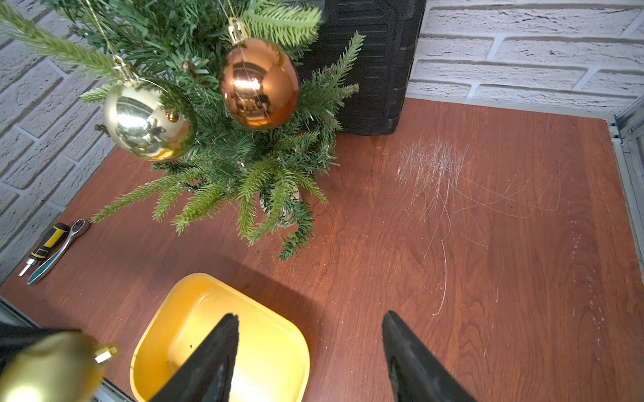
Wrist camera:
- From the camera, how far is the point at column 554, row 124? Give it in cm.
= 44.3
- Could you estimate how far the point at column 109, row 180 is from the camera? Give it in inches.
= 22.5
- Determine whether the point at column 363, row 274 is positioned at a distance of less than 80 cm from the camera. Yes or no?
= yes
